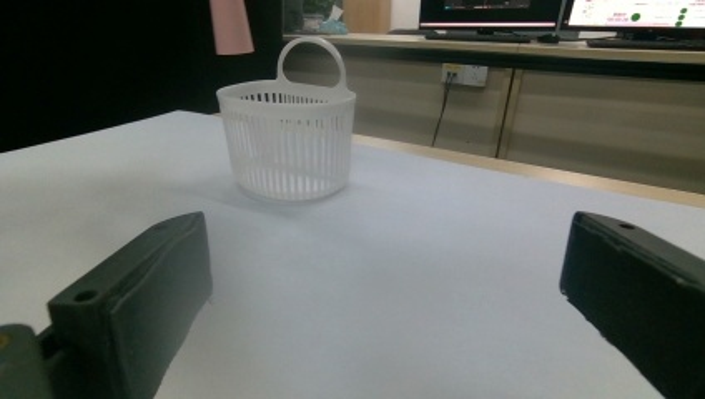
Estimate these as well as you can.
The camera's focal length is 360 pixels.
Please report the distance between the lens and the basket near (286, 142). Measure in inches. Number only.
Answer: 12.3
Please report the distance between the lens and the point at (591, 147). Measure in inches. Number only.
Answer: 52.5
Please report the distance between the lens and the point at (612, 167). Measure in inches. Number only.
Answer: 52.3
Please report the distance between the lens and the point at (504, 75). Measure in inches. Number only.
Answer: 53.3
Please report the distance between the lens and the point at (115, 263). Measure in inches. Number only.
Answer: 2.5
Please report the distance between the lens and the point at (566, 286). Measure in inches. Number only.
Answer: 3.5
